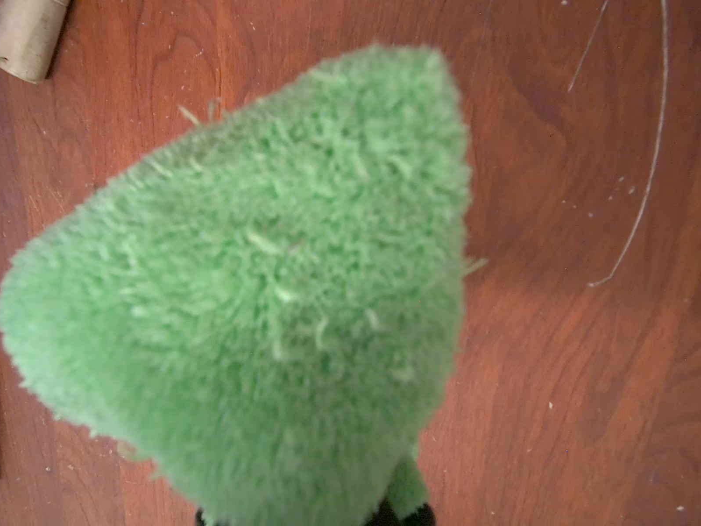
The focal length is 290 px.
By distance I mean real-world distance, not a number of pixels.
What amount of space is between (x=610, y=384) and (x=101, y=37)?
0.314 meters

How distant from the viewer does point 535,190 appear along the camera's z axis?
0.482ft

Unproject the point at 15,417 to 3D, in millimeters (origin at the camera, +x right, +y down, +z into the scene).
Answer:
(-269, 117, 202)

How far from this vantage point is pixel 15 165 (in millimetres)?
163

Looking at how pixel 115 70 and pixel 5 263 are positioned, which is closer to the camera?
pixel 115 70

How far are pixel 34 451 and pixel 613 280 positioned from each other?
40.0cm

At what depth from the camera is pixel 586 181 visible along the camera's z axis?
0.145 meters

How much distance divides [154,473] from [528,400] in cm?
24.6

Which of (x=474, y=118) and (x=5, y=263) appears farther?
(x=5, y=263)

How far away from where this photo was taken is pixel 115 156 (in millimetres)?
157

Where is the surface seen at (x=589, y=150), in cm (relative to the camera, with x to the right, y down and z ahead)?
(10.1, -4.6, 14.3)

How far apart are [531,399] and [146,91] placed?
256mm

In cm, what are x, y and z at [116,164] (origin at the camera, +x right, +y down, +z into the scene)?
(-14.1, -5.5, 15.8)

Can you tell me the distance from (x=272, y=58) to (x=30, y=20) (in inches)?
5.08

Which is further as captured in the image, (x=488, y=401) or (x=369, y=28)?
(x=488, y=401)

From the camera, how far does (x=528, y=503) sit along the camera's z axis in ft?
0.579

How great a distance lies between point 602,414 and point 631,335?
0.039 m

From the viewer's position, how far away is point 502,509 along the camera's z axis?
0.178 meters

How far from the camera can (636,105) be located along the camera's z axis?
5.48 inches

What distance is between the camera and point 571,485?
0.567ft

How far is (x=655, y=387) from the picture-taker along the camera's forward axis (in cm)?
16.1
